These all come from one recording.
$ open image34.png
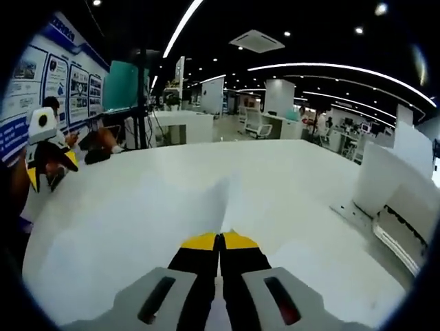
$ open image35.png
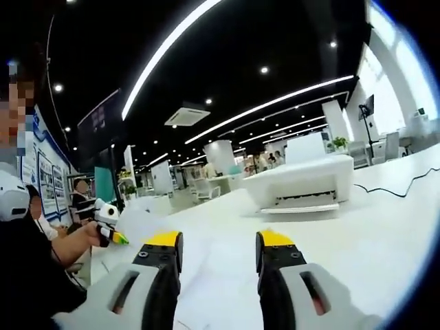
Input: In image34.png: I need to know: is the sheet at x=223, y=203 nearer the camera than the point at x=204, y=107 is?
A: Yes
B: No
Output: A
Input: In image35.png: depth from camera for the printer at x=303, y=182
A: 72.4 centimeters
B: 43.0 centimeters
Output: B
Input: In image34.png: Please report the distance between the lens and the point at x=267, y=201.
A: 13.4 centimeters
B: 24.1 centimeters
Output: B
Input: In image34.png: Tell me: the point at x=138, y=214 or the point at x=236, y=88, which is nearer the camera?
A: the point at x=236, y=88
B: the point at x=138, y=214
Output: B
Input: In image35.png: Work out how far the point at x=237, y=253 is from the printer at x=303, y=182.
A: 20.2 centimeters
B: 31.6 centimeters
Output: B
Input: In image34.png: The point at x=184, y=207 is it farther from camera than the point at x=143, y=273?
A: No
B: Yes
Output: B
